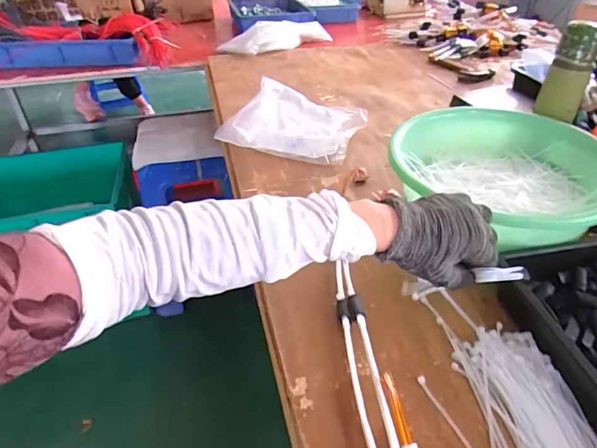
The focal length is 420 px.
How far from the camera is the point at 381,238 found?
0.353 meters

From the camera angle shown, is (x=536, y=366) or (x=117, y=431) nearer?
(x=536, y=366)

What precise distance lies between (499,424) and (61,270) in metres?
0.391

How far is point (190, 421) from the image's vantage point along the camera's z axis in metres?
1.220

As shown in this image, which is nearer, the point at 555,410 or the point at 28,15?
the point at 555,410

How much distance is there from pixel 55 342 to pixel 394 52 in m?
1.295

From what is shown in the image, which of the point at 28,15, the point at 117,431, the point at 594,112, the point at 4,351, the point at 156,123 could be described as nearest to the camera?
the point at 4,351

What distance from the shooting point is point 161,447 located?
1165 millimetres

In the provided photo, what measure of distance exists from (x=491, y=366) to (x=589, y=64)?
522 mm

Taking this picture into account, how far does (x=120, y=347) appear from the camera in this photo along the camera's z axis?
1.329m

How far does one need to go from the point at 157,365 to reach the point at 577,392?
117.7 cm

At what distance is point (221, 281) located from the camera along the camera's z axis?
35.1cm

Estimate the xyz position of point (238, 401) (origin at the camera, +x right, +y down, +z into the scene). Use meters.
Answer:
(-0.167, 0.505, 1.258)

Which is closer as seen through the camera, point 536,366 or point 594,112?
point 536,366

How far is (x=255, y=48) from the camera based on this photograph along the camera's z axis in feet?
4.143

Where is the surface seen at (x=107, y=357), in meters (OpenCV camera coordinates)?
(-0.558, 0.386, 1.305)

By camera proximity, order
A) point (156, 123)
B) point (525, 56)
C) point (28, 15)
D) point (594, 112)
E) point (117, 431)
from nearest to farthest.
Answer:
point (594, 112)
point (525, 56)
point (117, 431)
point (156, 123)
point (28, 15)

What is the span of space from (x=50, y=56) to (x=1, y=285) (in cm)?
127.2

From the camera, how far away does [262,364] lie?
1.322 meters

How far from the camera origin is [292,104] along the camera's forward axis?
2.799ft

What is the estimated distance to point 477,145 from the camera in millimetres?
687

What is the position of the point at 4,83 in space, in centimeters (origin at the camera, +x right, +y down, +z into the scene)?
(-82.9, -40.2, 122.5)

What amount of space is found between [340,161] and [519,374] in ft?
1.547
